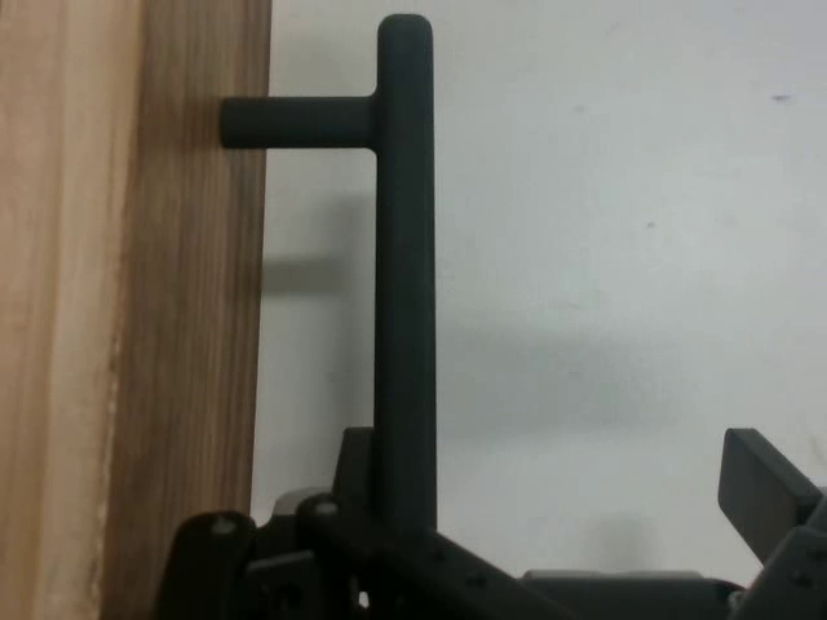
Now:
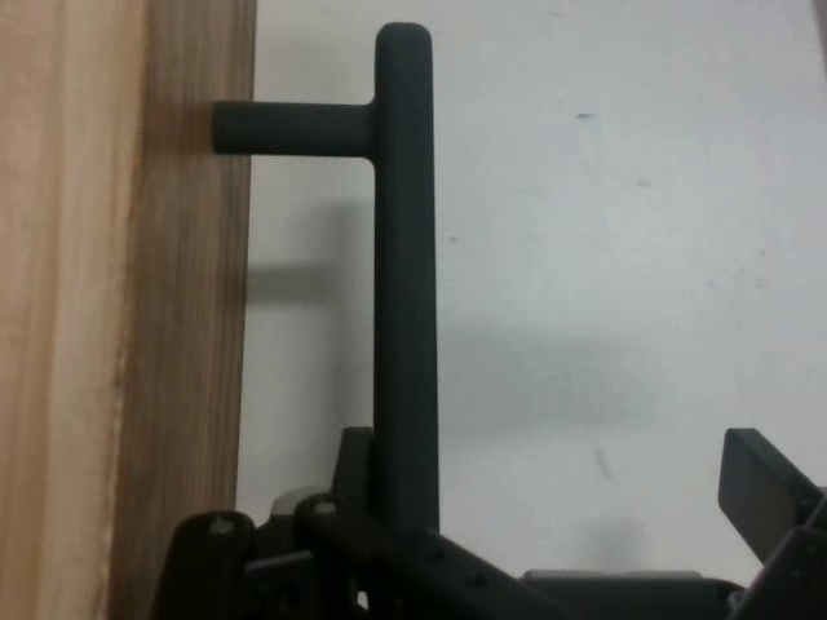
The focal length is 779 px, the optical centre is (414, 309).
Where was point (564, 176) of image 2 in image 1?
[763, 158]
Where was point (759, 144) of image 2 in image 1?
out of view
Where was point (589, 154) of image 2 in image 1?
[789, 135]
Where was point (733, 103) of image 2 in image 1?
out of view
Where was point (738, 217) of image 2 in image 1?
out of view
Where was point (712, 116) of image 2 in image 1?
out of view
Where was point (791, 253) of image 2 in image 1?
out of view
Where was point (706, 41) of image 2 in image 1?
out of view
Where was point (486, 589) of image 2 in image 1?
on the gripper
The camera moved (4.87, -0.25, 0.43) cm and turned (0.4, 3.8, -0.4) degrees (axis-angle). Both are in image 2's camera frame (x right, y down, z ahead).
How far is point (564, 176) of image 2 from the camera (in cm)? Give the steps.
Same point in image 1: (763, 158)
Lens distortion: small
Without the rotation = (763, 158) rotated by (-0.4, -3.8, 0.4) degrees = (703, 170)
Disparity in x = 703 - 564 = 139 px
Pixels from centre = 703 - 414 = 289 px
Depth = (focal length × move right - pixels from centre × move ahead) / disparity = (779 × 4.87 - 289 × 0.43) / 139 = (3793.73 - 124.27) / 139 = 3669.46 / 139 = 26.4 cm
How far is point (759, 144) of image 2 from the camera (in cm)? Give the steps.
Same point in image 1: out of view, so can't triangulate
Depth ≈ 27.1 cm
